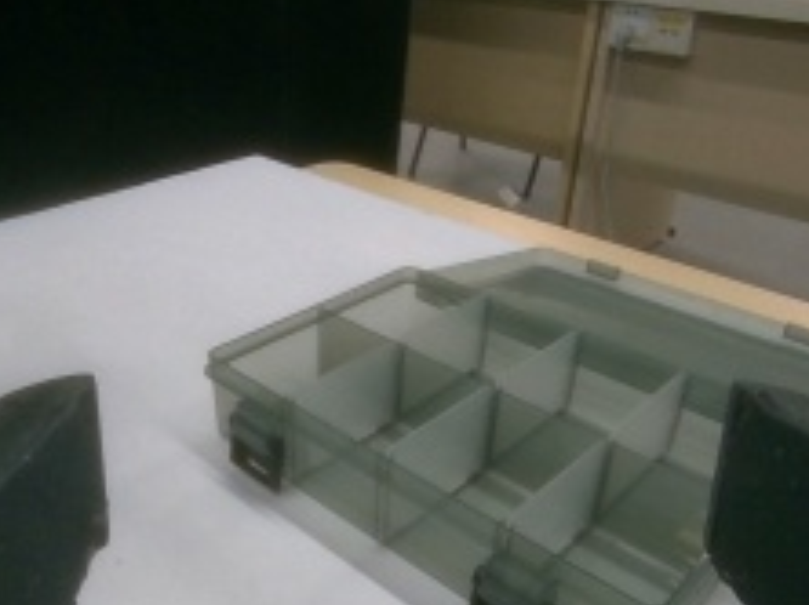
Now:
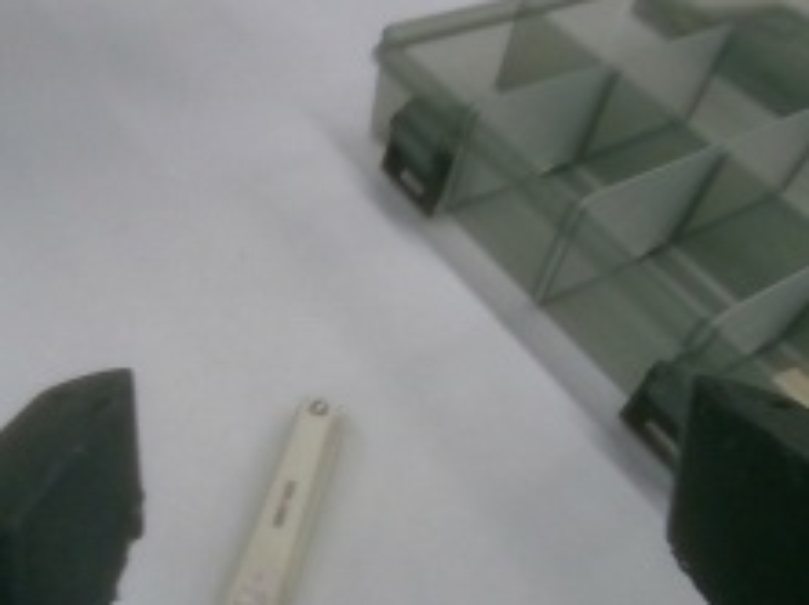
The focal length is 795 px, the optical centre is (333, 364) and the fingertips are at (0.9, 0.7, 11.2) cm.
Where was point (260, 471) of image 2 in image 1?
out of view
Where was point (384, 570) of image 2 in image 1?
out of view
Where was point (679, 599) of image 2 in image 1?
out of view
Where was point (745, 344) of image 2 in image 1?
[559, 537]
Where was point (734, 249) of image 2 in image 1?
[542, 462]
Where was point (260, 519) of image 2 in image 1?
out of view
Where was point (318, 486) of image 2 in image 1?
out of view
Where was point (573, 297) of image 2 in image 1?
[412, 531]
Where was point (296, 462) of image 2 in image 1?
out of view
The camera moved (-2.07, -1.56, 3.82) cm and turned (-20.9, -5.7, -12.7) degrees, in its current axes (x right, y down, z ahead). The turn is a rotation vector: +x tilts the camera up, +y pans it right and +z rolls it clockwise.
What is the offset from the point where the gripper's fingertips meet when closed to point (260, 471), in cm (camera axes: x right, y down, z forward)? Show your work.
Same point in image 1: out of view, so can't triangulate
Depth by eye: about 20.4 cm
Right of the camera = (x - centre x) * depth / focal length = (260 - 333) * 20.4 / 795 = -1.9 cm
Down from the camera = (y - centre y) * depth / focal length = (471 - 364) * 20.4 / 795 = 2.7 cm
Offset = (right, down, depth) - fingertips = (-1.9, 2.7, 20.4) - (0.9, 0.7, 11.2) = (-2.8, 2.0, 9.2) cm
Would the fingertips close on that exact spot? no
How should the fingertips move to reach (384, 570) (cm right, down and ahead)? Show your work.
Same point in image 1: out of view, so can't triangulate
Depth by eye: about 19.1 cm
Right of the camera = (x - centre x) * depth / focal length = (384 - 333) * 19.1 / 795 = 1.2 cm
Down from the camera = (y - centre y) * depth / focal length = (570 - 364) * 19.1 / 795 = 4.9 cm
Offset = (right, down, depth) - fingertips = (1.2, 4.9, 19.1) - (0.9, 0.7, 11.2) = (0.3, 4.2, 7.9) cm
Would the fingertips close on that exact spot? no
